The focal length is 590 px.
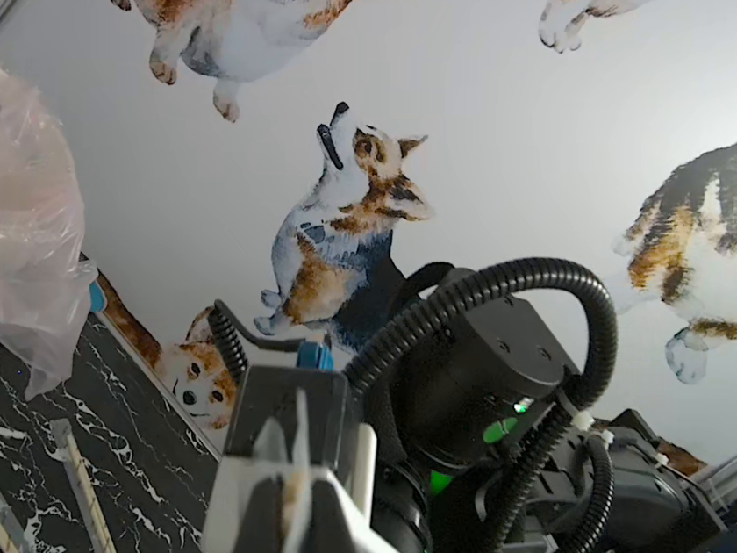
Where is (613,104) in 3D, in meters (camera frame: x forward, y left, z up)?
(0.687, -0.274, 0.187)

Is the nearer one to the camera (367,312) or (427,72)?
(427,72)

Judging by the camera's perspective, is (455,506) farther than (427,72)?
No

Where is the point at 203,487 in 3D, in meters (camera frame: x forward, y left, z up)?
(0.730, 0.203, -0.231)

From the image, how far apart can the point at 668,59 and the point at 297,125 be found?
0.426 meters

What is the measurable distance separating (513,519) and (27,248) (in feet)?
1.011

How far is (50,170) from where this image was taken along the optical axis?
0.419 m

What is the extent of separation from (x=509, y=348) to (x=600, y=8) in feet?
1.831

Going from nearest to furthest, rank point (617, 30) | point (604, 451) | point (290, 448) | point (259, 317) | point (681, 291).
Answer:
point (290, 448) < point (604, 451) < point (617, 30) < point (681, 291) < point (259, 317)

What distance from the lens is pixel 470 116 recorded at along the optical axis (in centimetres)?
70.5

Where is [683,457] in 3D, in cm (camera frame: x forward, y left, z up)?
(78.1, -36.1, -18.9)

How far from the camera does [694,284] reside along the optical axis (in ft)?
2.392

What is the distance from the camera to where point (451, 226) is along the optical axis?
741 mm

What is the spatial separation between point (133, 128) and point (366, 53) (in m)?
0.328

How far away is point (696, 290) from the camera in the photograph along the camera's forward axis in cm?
73.0

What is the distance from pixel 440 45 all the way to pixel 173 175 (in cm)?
38.2

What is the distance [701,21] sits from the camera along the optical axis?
0.656m

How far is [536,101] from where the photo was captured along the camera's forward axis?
0.693 meters

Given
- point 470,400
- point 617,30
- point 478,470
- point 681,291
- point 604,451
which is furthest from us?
point 681,291

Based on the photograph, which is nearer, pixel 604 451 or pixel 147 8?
pixel 604 451

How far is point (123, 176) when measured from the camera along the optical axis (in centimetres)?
77.0

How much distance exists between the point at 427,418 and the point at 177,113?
2.028ft

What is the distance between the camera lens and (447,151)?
71.8 centimetres
